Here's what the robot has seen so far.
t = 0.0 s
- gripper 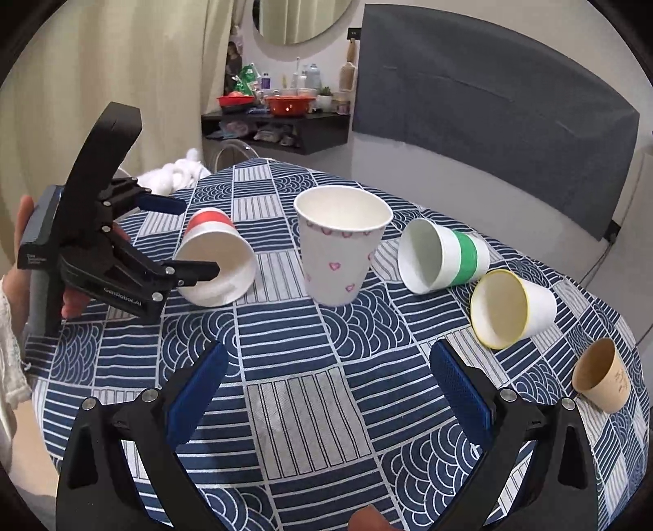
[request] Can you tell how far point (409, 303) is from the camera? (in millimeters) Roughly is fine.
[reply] 235
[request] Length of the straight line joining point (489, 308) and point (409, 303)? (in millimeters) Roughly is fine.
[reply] 85
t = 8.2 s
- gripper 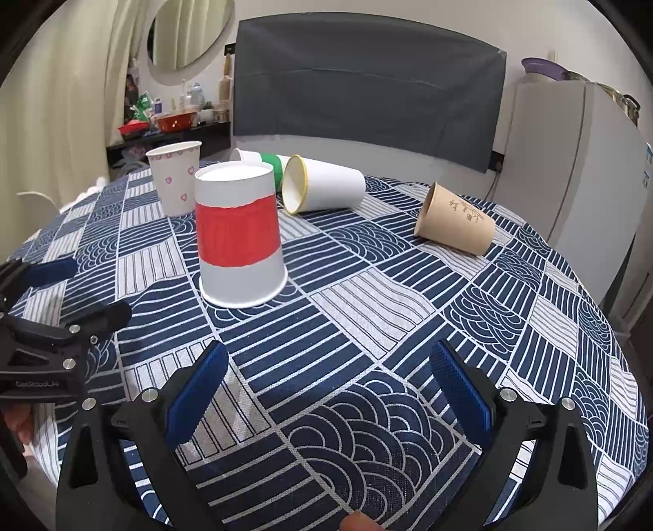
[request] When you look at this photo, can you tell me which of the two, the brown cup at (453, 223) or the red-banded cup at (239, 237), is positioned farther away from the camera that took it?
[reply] brown cup
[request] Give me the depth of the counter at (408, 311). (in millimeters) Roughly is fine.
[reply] 184
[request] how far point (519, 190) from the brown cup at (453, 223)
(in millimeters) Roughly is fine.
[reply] 788
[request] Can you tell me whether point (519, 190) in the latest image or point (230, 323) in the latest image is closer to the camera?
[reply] point (230, 323) in the latest image
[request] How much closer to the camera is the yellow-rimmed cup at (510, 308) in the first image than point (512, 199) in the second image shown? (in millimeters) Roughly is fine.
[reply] 563
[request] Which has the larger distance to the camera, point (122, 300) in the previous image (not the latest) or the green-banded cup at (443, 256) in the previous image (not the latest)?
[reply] green-banded cup at (443, 256) in the previous image (not the latest)
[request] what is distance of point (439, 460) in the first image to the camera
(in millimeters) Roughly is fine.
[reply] 125
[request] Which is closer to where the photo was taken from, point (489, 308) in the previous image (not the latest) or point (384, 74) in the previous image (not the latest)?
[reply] point (489, 308) in the previous image (not the latest)
